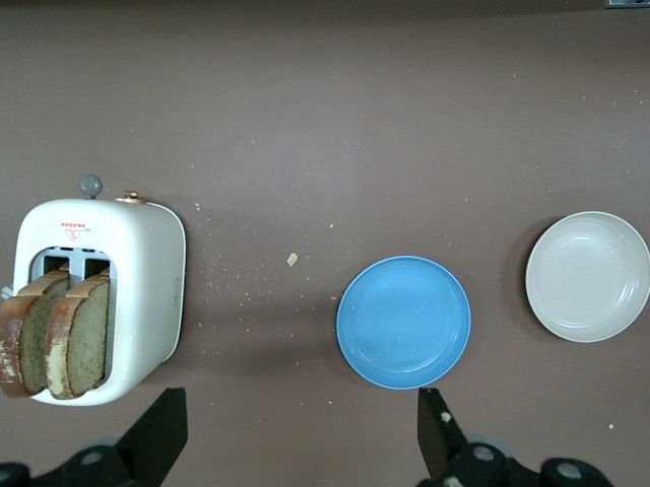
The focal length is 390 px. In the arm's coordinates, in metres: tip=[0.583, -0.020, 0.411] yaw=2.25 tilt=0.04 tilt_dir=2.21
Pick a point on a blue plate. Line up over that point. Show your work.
Blue plate: pixel (403, 321)
Spot straight below the gripper: (309, 264)
Gap right in the image ≈ 0.139 m
Gap up in the image ≈ -0.087 m
Image right, in the arm's axes = (cos(yaw), sin(yaw)) = (cos(2.25), sin(2.25)) = (-0.628, 0.778)
Image up, in the arm's axes = (-sin(yaw), cos(yaw)) = (-0.778, -0.628)
Move = gap right · image right + gap up · image up = 0.139 · (-0.628, 0.778) + (-0.087) · (-0.778, -0.628) = (-0.020, 0.163) m
Goal = tip + move = (0.583, -0.020) + (-0.020, 0.163) = (0.563, 0.143) m
Length of the move = √((-0.020)² + 0.163²) = 0.164 m
Already lined up (within 0.02 m)? 0.164 ≥ 0.02, so no
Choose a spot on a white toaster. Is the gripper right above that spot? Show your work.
White toaster: pixel (143, 294)
Spot straight below the gripper: (309, 264)
Gap right in the image ≈ -0.180 m
Gap up in the image ≈ -0.009 m
Image right, in the arm's axes = (cos(yaw), sin(yaw)) = (cos(2.25), sin(2.25)) = (-0.628, 0.778)
Image up, in the arm's axes = (-sin(yaw), cos(yaw)) = (-0.778, -0.628)
Move = gap right · image right + gap up · image up = -0.180 · (-0.628, 0.778) + (-0.009) · (-0.778, -0.628) = (0.120, -0.134) m
Goal = tip + move = (0.583, -0.020) + (0.120, -0.134) = (0.703, -0.154) m
Length of the move = √(0.120² + (-0.134)²) = 0.180 m
Lined up (within 0.02 m)? 0.180 ≥ 0.02, so no
